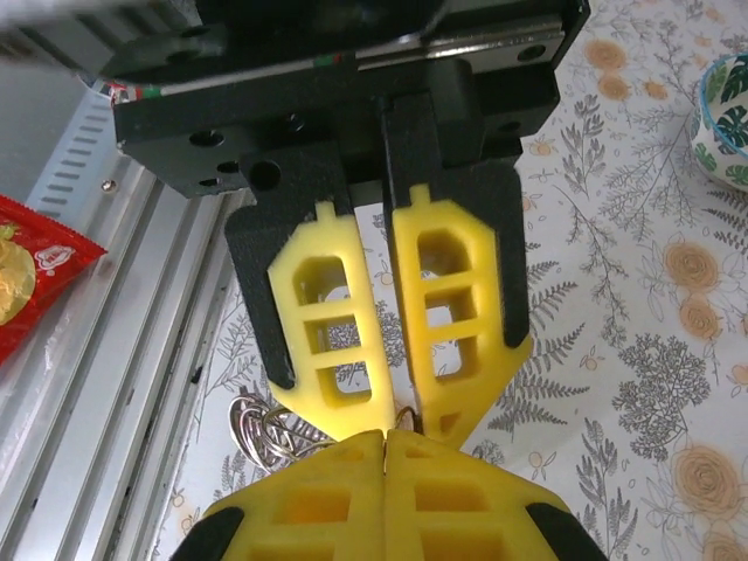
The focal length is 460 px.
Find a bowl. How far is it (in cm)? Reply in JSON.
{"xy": [718, 133], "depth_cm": 31.2}
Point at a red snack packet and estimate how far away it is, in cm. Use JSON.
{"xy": [42, 254], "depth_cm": 27.4}
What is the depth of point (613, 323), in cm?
30.8
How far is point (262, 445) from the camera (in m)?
0.262
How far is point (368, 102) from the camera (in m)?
0.091
